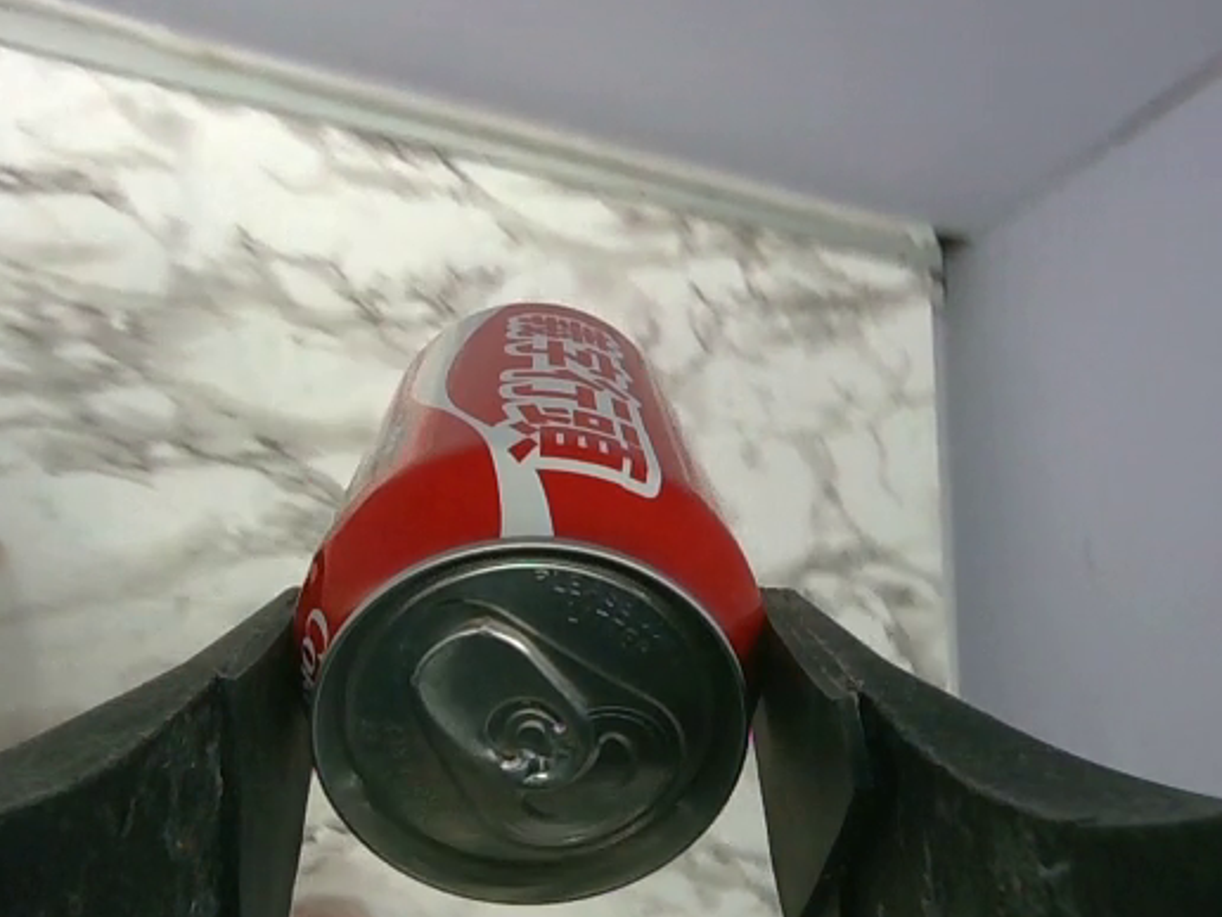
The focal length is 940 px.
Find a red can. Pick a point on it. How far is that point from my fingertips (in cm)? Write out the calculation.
Where the fingertips would meet: pixel (539, 602), depth ≈ 14.9 cm
Red can: pixel (526, 624), depth ≈ 10.9 cm
Ahead = object depth − fingertip depth = 10.9 − 14.9 = -4.0 cm
Right of the fingertips ≈ 0.0 cm
Down from the fingertips ≈ -0.2 cm
Total distance = √(ahead² + right² + down²) = √((-4.0)² + 0.0² + (-0.2)²) = 4.0 cm
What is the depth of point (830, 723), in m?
0.10
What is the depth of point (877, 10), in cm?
49.3
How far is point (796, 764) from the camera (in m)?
0.11
